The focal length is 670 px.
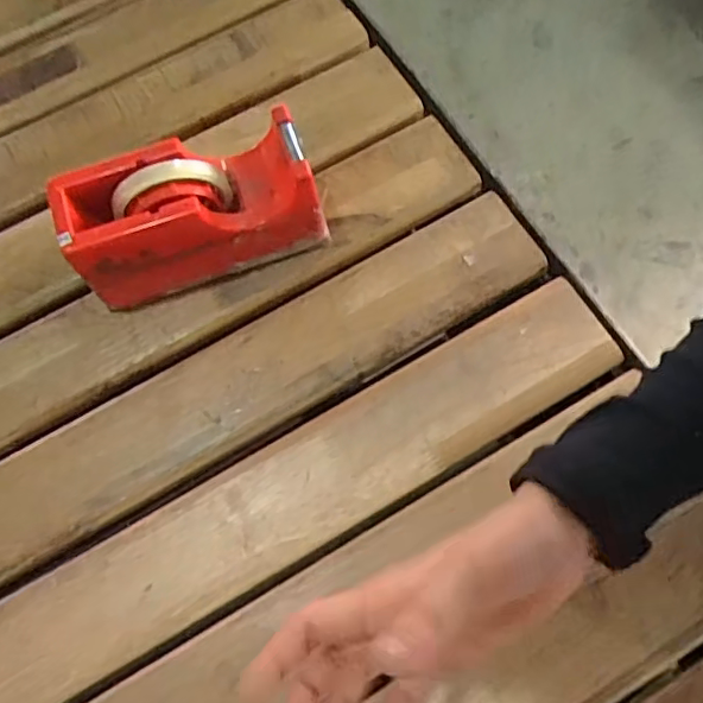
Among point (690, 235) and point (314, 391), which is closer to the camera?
point (314, 391)

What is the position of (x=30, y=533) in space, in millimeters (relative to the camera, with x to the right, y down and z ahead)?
(-251, 142, 527)

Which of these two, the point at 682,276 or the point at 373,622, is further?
the point at 682,276

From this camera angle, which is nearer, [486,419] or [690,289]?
[486,419]

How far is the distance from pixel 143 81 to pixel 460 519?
0.504 meters

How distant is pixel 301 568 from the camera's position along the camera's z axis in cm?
51.8

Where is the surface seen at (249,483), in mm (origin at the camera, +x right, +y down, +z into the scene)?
(-80, 105, 534)

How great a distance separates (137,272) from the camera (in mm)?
543

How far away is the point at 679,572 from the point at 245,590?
326 mm

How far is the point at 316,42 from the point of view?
26.42 inches

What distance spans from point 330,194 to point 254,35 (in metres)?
0.195

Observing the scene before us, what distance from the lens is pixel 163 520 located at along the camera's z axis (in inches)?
20.72

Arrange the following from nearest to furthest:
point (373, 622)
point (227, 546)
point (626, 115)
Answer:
point (373, 622) → point (227, 546) → point (626, 115)

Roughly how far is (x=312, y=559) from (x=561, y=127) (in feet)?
3.957

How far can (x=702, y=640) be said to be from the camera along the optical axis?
0.487m

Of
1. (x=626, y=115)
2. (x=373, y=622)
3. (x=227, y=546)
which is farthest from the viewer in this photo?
(x=626, y=115)

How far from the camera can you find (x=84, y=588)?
0.512 m

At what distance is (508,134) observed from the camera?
1.418 meters

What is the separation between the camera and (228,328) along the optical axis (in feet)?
1.929

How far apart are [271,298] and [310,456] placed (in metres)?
0.145

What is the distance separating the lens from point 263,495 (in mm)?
528

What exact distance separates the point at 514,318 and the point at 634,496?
270 mm

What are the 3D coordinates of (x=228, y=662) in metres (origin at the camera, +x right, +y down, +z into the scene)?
(-0.090, 0.227, 0.492)
